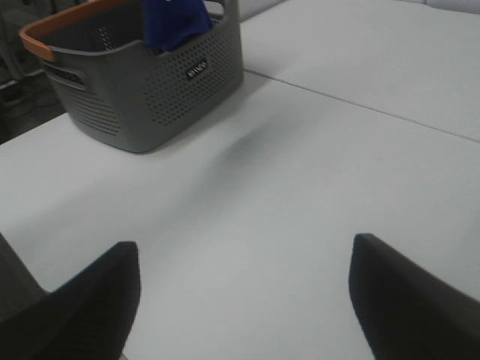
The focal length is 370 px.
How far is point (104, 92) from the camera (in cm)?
58.5
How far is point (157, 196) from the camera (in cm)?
59.0
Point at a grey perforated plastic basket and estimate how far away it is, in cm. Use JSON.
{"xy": [130, 97], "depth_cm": 59.0}
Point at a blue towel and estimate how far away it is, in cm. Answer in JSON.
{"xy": [172, 20], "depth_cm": 54.8}
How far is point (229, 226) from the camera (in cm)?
52.9
